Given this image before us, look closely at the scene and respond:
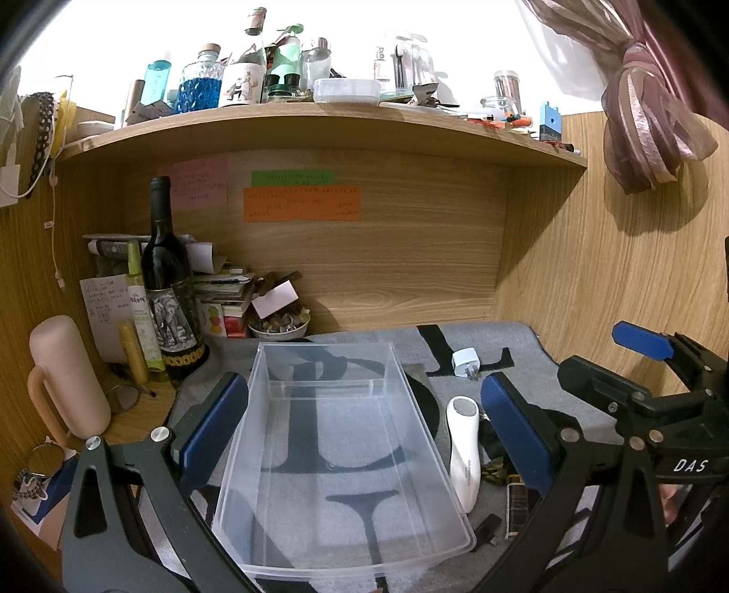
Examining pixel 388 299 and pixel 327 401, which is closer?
pixel 327 401

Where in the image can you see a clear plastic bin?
[337,438]

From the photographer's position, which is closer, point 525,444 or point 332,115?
point 525,444

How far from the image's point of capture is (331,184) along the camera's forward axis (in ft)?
1.514

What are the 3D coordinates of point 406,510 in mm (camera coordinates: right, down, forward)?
(38, 196, 199)

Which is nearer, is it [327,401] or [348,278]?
[327,401]

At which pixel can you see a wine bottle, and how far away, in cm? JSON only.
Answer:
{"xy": [166, 283], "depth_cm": 27.9}

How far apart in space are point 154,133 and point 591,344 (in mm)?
651

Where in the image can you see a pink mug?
[64,379]

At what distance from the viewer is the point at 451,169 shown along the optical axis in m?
0.489

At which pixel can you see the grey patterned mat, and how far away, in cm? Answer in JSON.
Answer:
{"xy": [515, 347], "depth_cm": 46.2}

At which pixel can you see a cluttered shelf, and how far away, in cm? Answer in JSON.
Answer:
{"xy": [319, 123], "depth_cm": 26.5}

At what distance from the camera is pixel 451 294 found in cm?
58.6

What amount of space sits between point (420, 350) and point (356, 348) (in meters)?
0.169

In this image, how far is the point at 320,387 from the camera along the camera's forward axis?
35.1cm

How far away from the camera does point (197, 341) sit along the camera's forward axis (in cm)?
33.0

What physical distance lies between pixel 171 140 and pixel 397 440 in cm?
45.2

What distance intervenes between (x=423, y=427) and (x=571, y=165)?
0.439m

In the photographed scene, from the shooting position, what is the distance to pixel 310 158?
0.437 metres

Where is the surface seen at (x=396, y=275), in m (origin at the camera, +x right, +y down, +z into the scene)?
(0.061, -0.040, 0.547)

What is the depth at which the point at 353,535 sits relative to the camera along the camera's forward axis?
0.173 m

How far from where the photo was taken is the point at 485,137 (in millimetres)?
272
